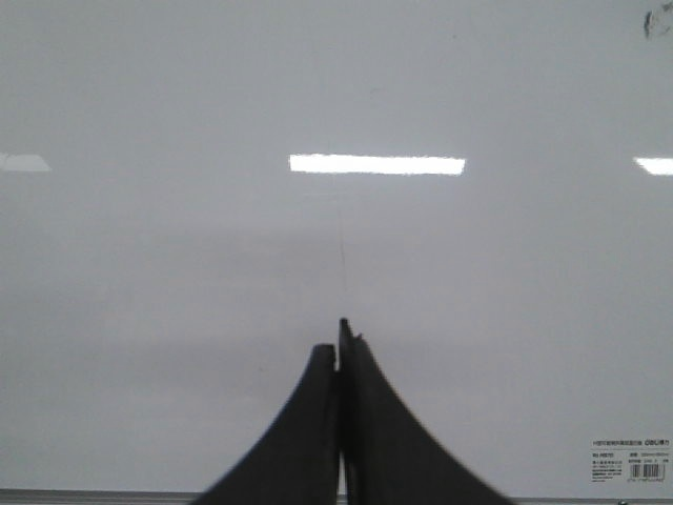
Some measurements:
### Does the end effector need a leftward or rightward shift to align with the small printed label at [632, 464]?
right

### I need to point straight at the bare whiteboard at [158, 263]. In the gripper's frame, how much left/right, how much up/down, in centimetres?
left 11.2 and down 5.5

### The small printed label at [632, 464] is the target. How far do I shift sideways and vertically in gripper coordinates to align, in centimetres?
right 18.6 and down 17.9

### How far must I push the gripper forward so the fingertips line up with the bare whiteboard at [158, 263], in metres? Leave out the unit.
0.196

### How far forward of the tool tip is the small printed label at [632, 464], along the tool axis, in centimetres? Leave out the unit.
16.4

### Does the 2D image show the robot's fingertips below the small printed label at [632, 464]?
no

